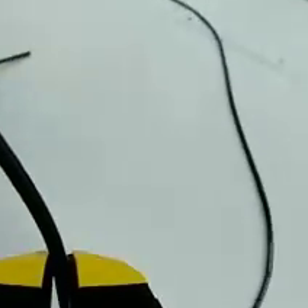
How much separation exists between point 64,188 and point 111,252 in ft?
0.250

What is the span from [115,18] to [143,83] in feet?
0.580

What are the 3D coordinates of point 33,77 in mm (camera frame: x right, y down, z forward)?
(-150, -97, 360)

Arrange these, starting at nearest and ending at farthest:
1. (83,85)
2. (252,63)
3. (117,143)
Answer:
(117,143)
(83,85)
(252,63)

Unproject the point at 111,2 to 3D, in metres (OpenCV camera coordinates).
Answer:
(-0.069, -0.287, 0.533)

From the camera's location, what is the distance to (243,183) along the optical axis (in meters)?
0.341

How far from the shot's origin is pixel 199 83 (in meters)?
0.432

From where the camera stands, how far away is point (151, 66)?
432 millimetres

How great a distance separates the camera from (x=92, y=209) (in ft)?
0.906

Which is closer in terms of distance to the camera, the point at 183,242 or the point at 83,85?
the point at 183,242

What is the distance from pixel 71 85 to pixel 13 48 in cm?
11.4

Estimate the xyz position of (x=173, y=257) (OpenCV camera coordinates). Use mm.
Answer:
(23, 93, 270)

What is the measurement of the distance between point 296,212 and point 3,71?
40.9cm

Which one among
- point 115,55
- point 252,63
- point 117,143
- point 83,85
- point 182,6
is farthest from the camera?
point 182,6

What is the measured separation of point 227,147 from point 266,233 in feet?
0.373

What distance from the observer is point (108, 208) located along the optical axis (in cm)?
28.2

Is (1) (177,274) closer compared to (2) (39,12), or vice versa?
(1) (177,274)

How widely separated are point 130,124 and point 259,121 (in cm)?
18.8

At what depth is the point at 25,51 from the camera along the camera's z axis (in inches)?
15.25

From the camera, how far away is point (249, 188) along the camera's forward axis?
1.115 feet

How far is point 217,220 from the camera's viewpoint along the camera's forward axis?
0.305 meters

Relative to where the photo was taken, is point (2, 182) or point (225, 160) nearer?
point (2, 182)

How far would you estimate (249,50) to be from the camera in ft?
1.765
